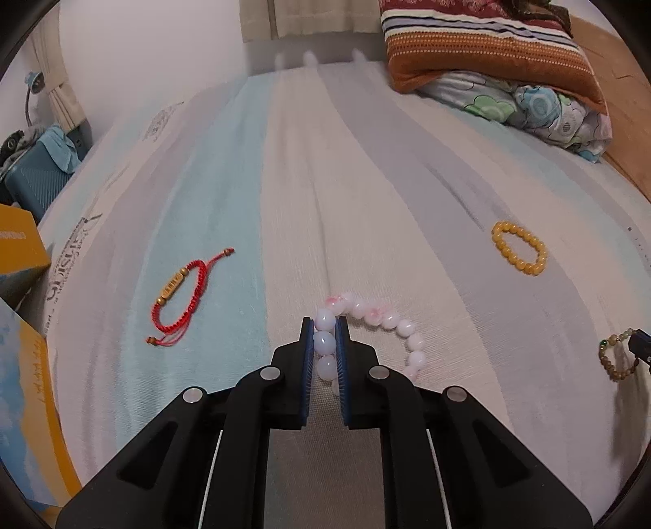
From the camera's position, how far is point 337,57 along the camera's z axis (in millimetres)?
744

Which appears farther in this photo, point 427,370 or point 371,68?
point 371,68

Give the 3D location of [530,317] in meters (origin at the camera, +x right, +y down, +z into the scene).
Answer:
(0.171, 0.041, 0.152)

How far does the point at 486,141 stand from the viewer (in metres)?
0.38

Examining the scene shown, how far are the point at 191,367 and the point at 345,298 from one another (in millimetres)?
120

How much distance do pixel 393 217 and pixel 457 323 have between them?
0.12m

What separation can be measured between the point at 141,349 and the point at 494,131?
2.383 feet

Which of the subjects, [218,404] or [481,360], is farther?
[481,360]

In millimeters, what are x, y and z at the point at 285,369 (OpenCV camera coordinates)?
(-14, 36, 83)

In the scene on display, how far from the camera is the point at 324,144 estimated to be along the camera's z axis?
353 millimetres

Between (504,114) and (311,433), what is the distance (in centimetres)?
79.1

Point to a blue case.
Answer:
[29,183]

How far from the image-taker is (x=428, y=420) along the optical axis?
61mm

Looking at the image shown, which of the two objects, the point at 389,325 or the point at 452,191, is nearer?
the point at 389,325

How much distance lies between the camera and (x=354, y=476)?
0.10 meters

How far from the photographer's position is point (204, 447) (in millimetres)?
51

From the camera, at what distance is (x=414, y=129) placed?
0.39 m

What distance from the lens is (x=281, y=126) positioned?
418mm
